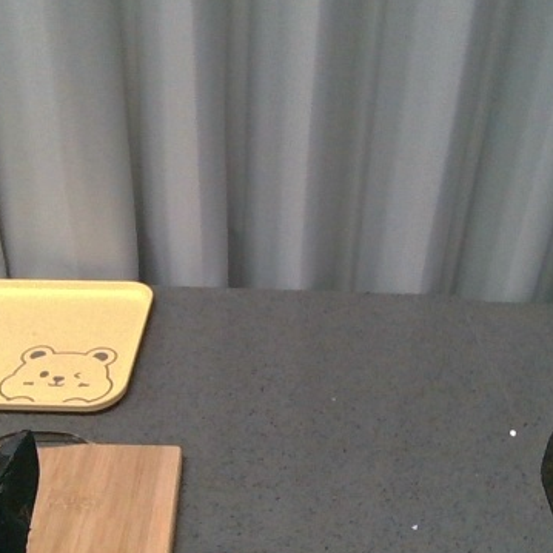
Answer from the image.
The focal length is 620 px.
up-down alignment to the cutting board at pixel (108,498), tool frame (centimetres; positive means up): -26.4
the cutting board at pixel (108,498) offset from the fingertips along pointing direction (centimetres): 23.3
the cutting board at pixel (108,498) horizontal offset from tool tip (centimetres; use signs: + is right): -9.3
